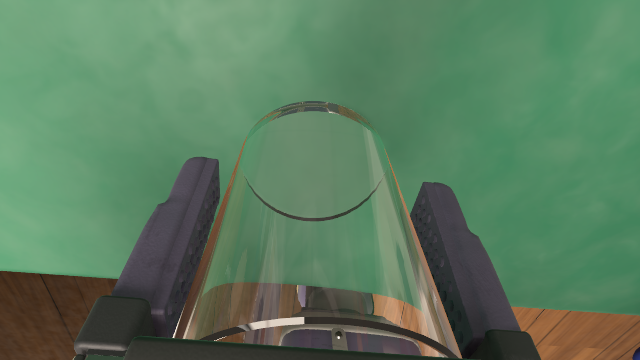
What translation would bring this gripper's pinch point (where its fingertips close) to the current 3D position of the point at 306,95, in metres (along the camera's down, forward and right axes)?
(-0.055, 0.104, -0.008)

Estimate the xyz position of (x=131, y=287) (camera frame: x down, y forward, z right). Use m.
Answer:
(0.023, 0.082, -0.040)

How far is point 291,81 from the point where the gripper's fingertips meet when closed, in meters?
0.117

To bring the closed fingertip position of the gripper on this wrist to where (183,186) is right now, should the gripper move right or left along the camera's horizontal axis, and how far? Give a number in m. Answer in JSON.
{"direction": "left", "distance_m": 0.039}

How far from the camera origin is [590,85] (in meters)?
0.233

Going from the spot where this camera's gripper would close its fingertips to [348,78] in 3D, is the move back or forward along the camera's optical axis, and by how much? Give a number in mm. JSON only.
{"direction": "forward", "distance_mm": 98}

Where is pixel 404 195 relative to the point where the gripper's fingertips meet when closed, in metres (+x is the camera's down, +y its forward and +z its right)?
(0.009, 0.157, 0.063)

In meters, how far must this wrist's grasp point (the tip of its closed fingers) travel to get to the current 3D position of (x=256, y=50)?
0.121

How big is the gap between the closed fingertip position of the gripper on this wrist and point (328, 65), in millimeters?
116

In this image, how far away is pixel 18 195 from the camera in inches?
11.06

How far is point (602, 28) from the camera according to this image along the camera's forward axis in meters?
0.212

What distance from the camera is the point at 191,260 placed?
0.098m

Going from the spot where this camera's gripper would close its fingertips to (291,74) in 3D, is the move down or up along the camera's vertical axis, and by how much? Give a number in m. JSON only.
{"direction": "up", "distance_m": 0.065}

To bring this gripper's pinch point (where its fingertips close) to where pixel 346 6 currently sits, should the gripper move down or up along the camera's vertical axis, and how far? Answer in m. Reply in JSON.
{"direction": "up", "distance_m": 0.095}

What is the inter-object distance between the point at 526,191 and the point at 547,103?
0.242ft

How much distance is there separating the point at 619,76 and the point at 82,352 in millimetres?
290

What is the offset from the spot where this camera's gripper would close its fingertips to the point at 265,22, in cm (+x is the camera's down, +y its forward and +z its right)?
(-8.8, 7.7, -2.9)

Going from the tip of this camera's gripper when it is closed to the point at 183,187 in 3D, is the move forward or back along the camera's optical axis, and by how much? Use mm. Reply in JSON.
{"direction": "back", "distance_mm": 22}

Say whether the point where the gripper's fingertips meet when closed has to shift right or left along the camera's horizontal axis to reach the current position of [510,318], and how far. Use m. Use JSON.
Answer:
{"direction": "right", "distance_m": 0.044}

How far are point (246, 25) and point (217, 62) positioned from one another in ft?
0.092
